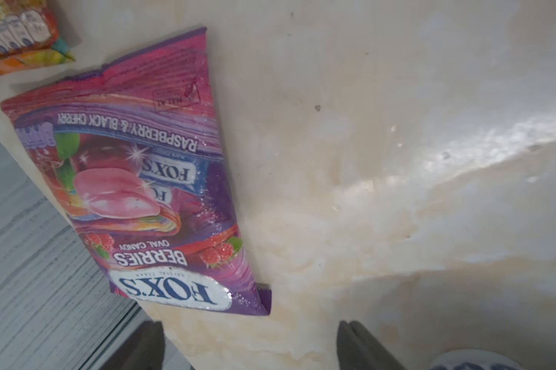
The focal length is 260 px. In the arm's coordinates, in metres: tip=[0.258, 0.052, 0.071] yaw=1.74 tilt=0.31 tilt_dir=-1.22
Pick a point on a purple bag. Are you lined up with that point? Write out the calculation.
Purple bag: at (140, 177)
Spot straight below the gripper: (275, 221)
Error right in the image ≈ -0.064 m
Error up in the image ≈ 0.029 m
Image right, in the arm's axes = (cos(yaw), sin(yaw)) = (cos(1.74), sin(1.74)) = (-0.168, 0.986)
Image up, in the arm's axes = (-sin(yaw), cos(yaw)) = (-0.986, -0.168)
Move = error right * image right + error up * image up = -0.064 * (-0.168, 0.986) + 0.029 * (-0.986, -0.168) = (-0.018, -0.068) m
Goal = tip + move = (0.258, 0.052) + (-0.018, -0.068) = (0.240, -0.016) m
Length of the move = sqrt((-0.018)^2 + (-0.068)^2) = 0.070 m
Lined up (within 0.02 m)? 0.070 >= 0.02, so no
